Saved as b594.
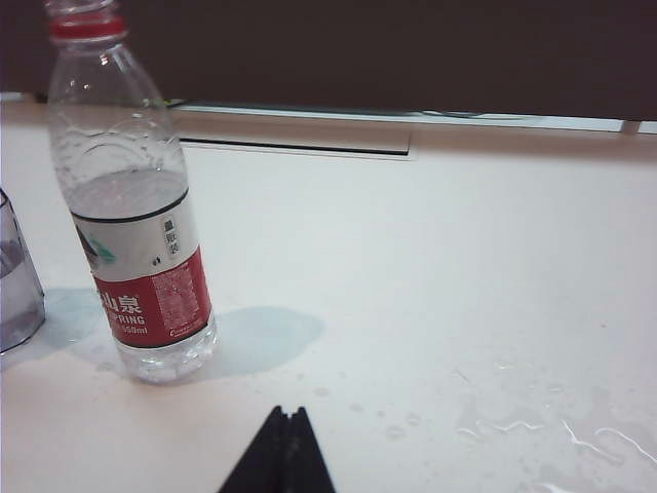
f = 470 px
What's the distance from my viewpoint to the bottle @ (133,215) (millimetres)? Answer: That's 245 mm.
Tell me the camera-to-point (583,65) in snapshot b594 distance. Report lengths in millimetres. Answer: About 659 mm from the camera.
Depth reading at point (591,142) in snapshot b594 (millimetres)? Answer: 693 mm, roughly.
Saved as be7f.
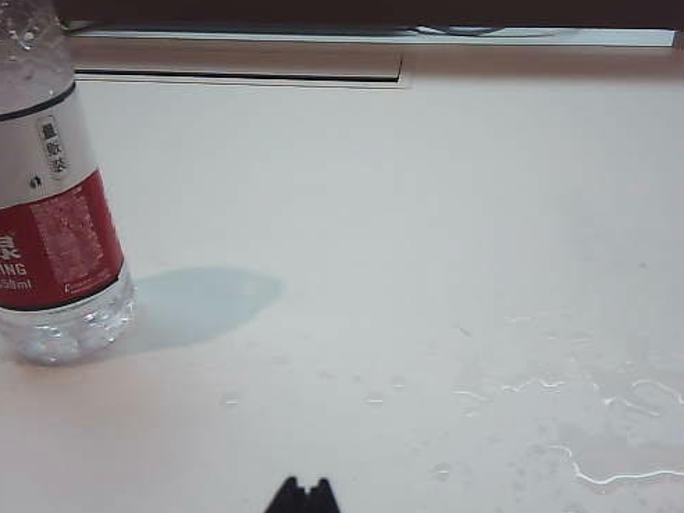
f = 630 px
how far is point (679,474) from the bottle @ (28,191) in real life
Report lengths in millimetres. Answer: Straight line: 290 mm.
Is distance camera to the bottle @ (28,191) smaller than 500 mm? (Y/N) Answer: Y.
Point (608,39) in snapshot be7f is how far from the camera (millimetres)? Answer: Estimated at 754 mm.
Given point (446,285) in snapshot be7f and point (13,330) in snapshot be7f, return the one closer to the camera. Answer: It looks like point (13,330) in snapshot be7f is nearer.
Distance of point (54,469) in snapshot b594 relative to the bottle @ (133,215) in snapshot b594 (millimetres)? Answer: Best guess: 152 mm.
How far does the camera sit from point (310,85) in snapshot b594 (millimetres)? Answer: Somewhere near 729 mm.
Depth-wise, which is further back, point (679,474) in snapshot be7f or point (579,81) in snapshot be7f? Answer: point (579,81) in snapshot be7f
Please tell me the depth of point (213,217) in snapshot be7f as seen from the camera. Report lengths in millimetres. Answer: 435 mm or so.
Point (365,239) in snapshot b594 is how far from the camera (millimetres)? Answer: 467 mm or so.
